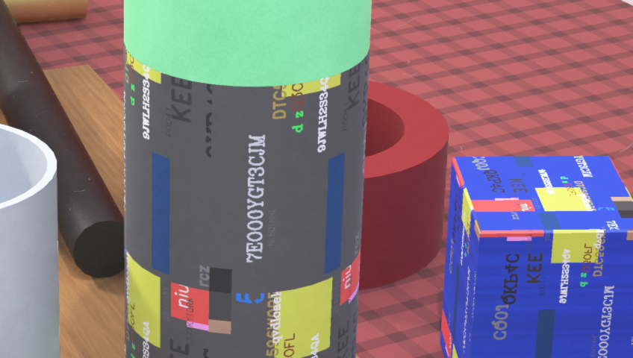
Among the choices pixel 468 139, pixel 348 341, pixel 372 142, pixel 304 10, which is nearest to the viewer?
pixel 304 10

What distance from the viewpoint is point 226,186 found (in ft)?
2.140

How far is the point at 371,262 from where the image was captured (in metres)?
0.847

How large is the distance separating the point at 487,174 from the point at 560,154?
0.219 m

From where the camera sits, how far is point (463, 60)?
1082mm

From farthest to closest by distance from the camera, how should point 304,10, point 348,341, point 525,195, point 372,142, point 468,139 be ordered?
point 468,139, point 372,142, point 525,195, point 348,341, point 304,10

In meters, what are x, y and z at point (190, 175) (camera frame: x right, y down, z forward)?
(-0.038, -0.001, 0.654)

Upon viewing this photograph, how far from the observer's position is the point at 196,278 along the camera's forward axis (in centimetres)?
66.7

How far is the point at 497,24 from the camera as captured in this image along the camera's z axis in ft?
3.712

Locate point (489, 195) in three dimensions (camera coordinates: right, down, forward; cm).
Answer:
(6.0, 0.6, 75.0)

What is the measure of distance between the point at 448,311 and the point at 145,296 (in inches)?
5.84

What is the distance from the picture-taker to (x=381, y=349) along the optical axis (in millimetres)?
807

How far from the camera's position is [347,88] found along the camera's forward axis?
65.6 centimetres

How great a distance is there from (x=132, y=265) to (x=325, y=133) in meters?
0.080

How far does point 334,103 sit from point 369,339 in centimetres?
18.2

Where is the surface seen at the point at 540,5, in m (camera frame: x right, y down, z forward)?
(0.119, -0.093, 1.161)

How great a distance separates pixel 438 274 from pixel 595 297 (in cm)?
13.5

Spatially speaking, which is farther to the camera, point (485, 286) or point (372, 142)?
point (372, 142)

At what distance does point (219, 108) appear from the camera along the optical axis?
0.642 metres

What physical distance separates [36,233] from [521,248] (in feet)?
0.529

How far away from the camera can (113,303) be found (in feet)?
2.732

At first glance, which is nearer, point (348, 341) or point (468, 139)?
point (348, 341)

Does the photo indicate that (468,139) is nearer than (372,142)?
No
